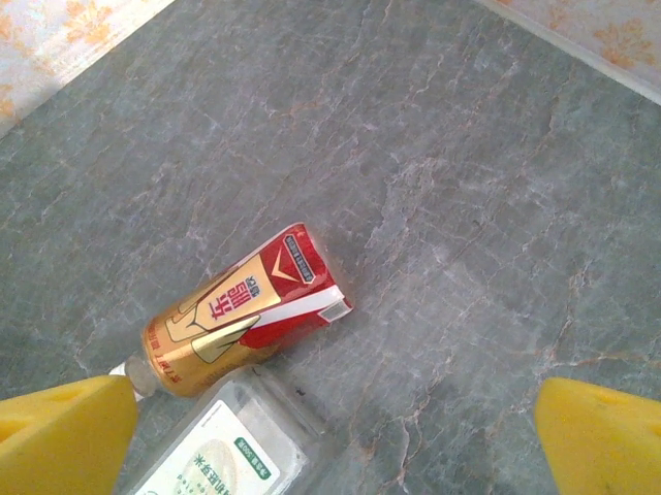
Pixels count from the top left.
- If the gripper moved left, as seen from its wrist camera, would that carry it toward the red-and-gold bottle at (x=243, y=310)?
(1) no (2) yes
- 2
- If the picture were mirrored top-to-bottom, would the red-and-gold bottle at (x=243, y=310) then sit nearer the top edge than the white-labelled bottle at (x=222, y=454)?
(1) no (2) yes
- 1
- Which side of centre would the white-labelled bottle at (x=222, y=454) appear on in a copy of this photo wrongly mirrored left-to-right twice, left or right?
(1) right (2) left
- 2
